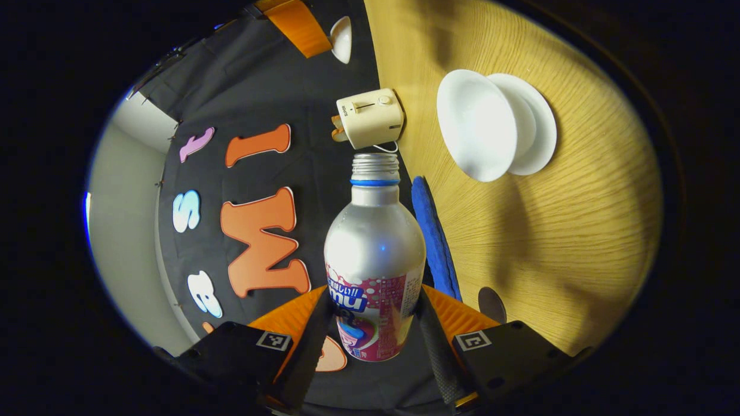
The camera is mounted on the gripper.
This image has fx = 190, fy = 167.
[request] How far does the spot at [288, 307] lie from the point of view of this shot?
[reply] approx. 9.9 cm
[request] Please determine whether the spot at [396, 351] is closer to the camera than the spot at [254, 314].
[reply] yes
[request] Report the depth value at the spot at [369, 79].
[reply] approx. 53.5 cm
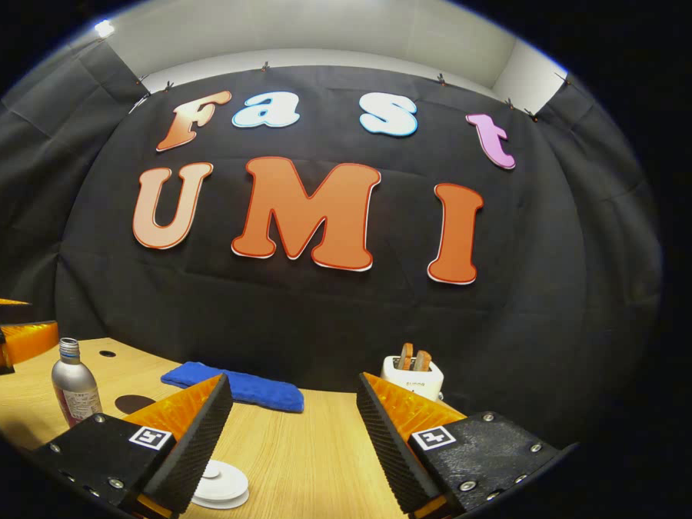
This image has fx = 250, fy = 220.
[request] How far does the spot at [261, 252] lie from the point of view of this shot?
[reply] approx. 63.2 cm
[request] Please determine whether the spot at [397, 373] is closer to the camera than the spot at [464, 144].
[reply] yes
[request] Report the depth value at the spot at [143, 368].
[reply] approx. 44.8 cm
